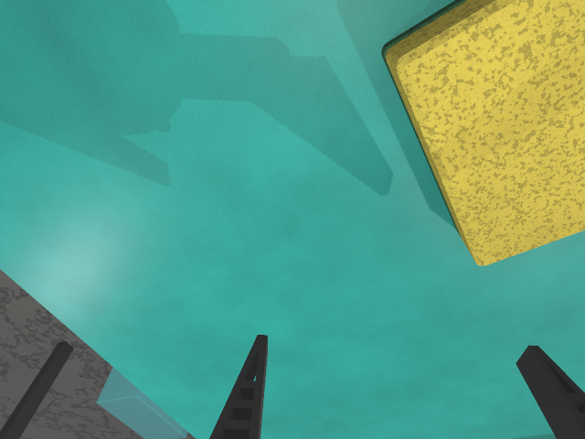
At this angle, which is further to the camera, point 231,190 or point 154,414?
point 154,414

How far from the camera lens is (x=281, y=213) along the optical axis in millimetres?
148

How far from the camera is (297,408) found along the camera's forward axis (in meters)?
0.25

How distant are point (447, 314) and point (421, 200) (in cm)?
7.8

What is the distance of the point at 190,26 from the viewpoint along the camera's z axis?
0.352 feet

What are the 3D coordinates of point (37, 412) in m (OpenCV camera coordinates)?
(-1.577, 1.198, 2.118)

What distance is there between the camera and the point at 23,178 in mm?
141

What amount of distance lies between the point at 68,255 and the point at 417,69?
17.1cm

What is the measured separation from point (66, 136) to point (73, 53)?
3.2cm

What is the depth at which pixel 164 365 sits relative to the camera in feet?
0.72

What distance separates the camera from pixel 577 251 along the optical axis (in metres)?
0.16

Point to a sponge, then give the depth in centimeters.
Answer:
(500,117), 9.8 centimeters

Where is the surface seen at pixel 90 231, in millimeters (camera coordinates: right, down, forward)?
(-93, 6, 157)

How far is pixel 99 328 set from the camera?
0.654 ft

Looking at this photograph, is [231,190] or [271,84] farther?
[231,190]

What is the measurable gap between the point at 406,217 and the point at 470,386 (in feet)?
0.50

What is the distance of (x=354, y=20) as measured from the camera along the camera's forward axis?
10.5 cm

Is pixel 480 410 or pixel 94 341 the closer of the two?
pixel 94 341
